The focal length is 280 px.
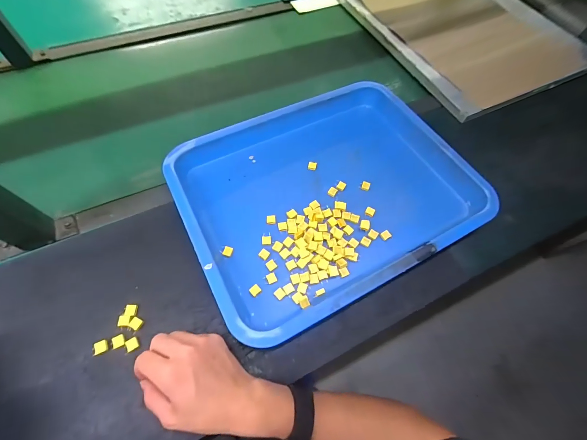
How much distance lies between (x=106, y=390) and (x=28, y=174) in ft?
1.169

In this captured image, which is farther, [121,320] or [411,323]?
[411,323]

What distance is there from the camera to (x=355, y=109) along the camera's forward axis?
21.14 inches

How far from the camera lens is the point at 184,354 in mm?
293

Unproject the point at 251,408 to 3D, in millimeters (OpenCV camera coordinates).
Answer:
(-44, 196, 296)

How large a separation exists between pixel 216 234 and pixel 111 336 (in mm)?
179

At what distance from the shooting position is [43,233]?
0.398m

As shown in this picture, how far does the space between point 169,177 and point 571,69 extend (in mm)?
755

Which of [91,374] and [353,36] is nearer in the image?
[91,374]

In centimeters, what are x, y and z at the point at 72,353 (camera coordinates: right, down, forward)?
(-26.9, 16.2, 34.7)

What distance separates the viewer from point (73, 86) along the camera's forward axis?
0.551 metres

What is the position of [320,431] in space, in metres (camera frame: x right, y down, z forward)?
(0.031, 0.247, 0.331)

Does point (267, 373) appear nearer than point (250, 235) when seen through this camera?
Yes

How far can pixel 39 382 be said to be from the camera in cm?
33.0

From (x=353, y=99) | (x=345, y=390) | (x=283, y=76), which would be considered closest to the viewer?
(x=353, y=99)

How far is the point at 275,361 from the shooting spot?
35.1 centimetres

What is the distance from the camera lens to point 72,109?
0.518 metres

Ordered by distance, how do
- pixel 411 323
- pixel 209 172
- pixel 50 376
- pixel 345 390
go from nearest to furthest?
1. pixel 50 376
2. pixel 209 172
3. pixel 345 390
4. pixel 411 323

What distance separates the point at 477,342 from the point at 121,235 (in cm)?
126.8

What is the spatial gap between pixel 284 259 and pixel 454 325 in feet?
3.312

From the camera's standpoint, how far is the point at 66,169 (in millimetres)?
480

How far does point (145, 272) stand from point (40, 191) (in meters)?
0.225

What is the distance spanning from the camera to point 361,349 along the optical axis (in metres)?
1.275
